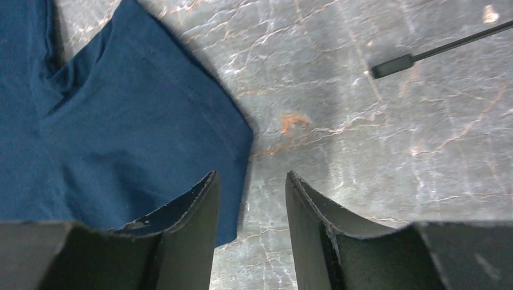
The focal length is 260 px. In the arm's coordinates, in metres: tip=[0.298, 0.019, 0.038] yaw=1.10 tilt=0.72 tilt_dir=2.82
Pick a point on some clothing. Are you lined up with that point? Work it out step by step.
Clothing: pixel (121, 122)
Spot straight below the gripper: (258, 162)
Error right in the image ≈ -0.098 m
Error up in the image ≈ 0.027 m
Image right, in the arm's axes = (cos(yaw), sin(yaw)) = (cos(1.10), sin(1.10)) = (0.454, 0.891)
Image up, in the arm's axes = (-sin(yaw), cos(yaw)) = (-0.891, 0.454)
Move = error right × image right + error up × image up = -0.098 × (0.454, 0.891) + 0.027 × (-0.891, 0.454) = (-0.069, -0.075) m
Target = tip + move = (0.298, 0.019) + (-0.069, -0.075) = (0.229, -0.056) m
Distance to move = √((-0.069)² + (-0.075)²) = 0.102 m
Lined up (within 0.02 m)? 0.102 ≥ 0.02, so no
